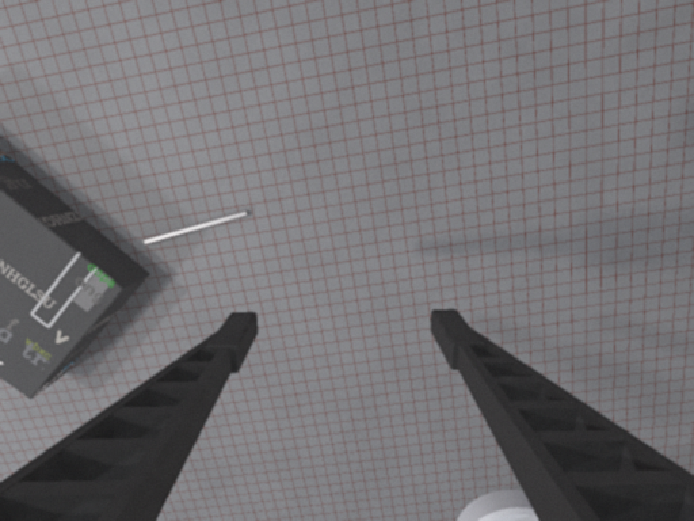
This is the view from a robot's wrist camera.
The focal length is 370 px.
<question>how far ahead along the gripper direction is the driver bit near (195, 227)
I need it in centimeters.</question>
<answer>~12.1 cm</answer>
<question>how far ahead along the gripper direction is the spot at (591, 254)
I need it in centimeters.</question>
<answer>~11.3 cm</answer>
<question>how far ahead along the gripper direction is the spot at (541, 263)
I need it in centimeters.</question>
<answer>~11.5 cm</answer>
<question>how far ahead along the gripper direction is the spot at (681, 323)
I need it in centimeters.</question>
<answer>~11.1 cm</answer>
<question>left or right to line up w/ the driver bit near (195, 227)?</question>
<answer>left</answer>
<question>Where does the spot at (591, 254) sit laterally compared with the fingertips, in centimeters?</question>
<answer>right 17.4 cm</answer>
